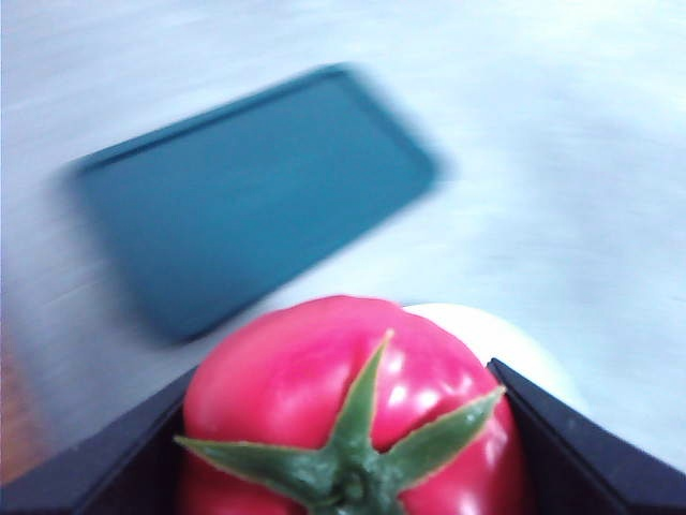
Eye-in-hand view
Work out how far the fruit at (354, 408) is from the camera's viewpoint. The distance from the camera to the fruit at (354, 408) is 91 mm.
